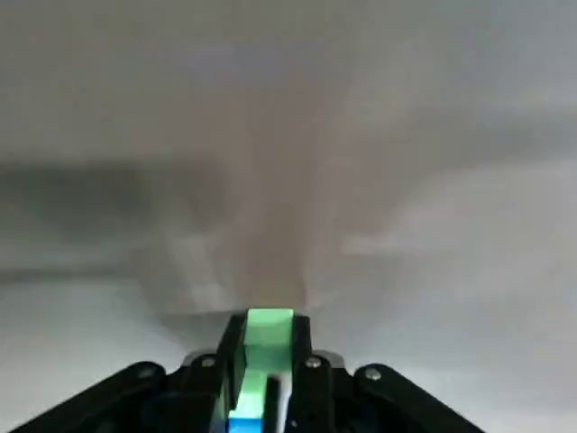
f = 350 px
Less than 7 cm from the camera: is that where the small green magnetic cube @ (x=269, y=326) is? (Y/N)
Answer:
N
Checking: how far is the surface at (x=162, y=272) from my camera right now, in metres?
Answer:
0.148 m
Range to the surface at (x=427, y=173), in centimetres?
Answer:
11.9 cm
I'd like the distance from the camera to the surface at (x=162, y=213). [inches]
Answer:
5.2 in
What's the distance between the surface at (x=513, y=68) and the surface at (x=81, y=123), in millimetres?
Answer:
137 mm
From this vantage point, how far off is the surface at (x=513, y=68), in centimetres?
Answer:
10.1 cm
